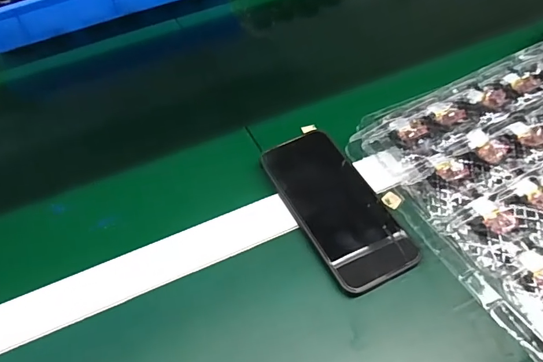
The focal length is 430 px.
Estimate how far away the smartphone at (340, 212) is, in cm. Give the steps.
Opposite edges: (293, 139), (387, 280)
True span across the view ≈ 15.7 cm
Span in pixels = √((387 − 293)² + (280 − 139)²) = 169 px
Distance from the camera = focal length × true span / span in pixels = 430 × 15.7 / 169 = 39.9 cm
